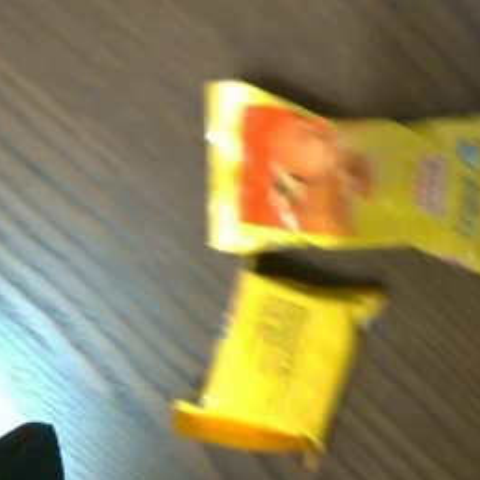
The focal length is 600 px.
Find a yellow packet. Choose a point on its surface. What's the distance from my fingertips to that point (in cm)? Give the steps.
Where the fingertips would meet: pixel (275, 456), depth ≈ 9.5 cm
Yellow packet: pixel (288, 343), depth ≈ 23.5 cm
Forward = object depth - fingertip depth = 23.5 - 9.5 = 14.0 cm
Right of the fingertips ≈ 0.3 cm
Down from the fingertips ≈ 0.5 cm
Distance = sqrt(forward^2 + right^2 + down^2) = sqrt(14.0^2 + 0.3^2 + 0.5^2) = 14.0 cm
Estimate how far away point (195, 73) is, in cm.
24.7
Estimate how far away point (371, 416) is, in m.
0.26
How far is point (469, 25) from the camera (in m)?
0.26
